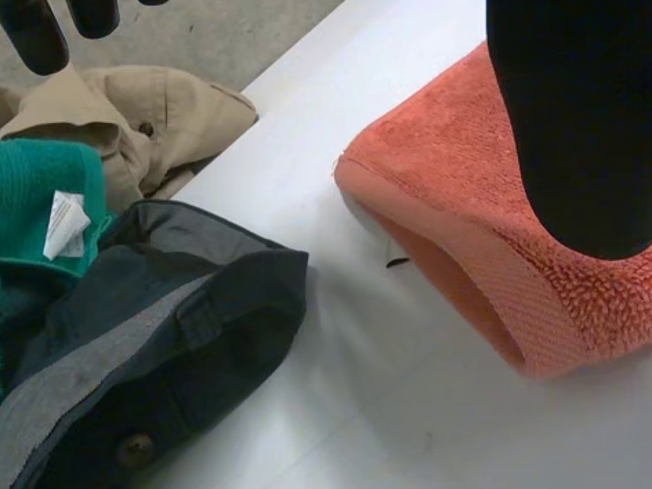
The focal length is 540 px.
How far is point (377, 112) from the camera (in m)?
0.361
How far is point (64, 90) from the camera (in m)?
0.492
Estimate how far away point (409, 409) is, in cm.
18.0
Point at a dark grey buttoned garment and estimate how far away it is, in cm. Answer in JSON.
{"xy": [147, 329], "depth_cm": 18.5}
